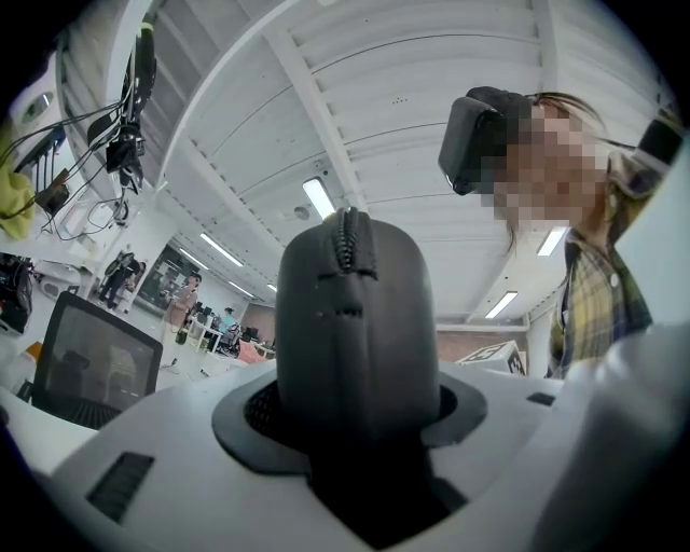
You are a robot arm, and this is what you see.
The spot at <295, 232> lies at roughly 2.94 meters from the camera.
